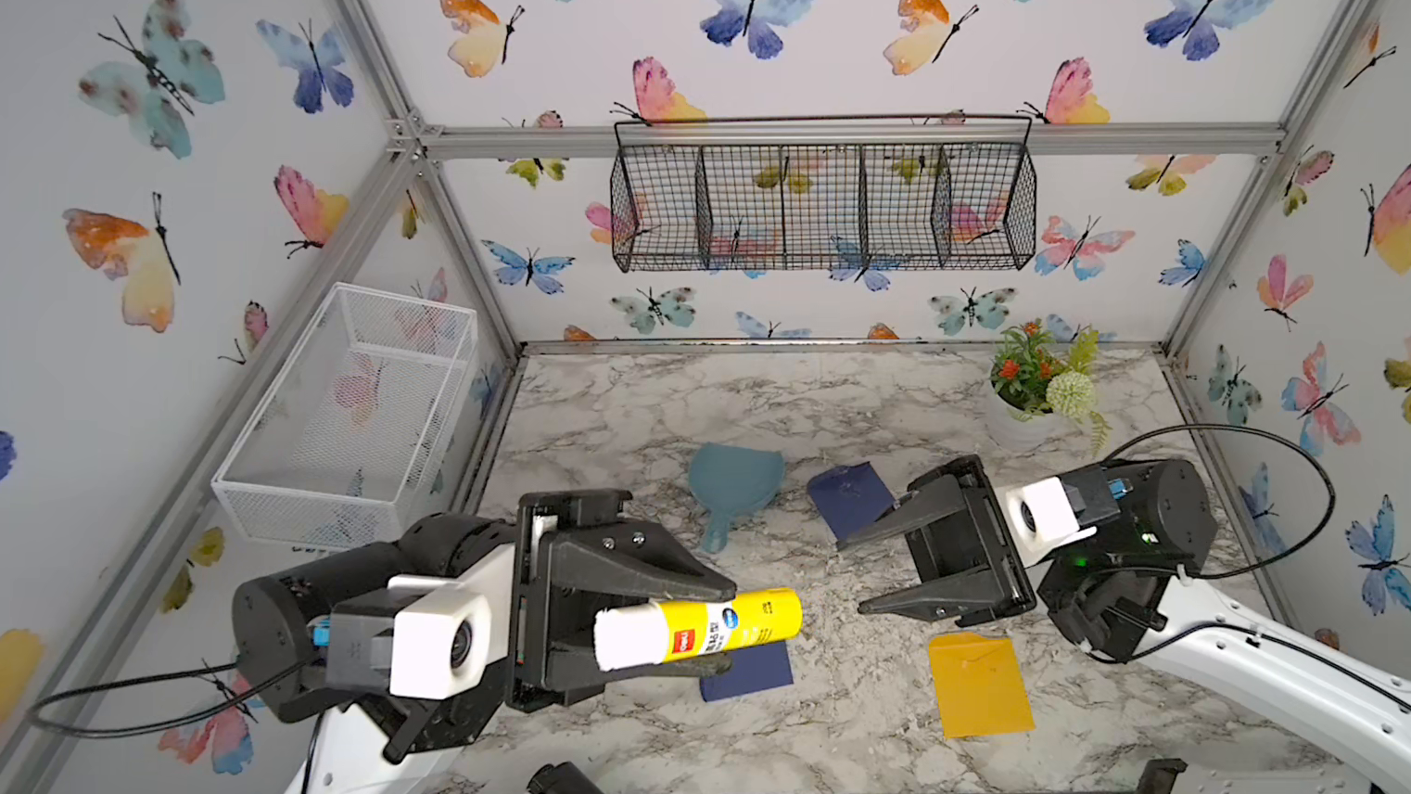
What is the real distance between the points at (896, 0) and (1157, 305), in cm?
67.6
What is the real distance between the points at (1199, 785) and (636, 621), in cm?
56.7
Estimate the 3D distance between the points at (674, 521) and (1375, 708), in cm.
80.4
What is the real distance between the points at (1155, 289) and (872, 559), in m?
0.672
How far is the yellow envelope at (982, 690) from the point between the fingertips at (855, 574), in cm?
55.9
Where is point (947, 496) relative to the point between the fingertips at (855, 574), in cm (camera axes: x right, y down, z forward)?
5.7, -4.3, 1.8
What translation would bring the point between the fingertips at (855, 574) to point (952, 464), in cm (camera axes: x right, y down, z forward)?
6.5, -6.1, 4.5
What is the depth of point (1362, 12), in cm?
81.6
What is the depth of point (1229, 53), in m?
0.882
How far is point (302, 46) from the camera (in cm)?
78.4
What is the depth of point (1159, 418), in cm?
114.6
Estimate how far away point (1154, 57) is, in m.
0.898
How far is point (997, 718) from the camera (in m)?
0.846
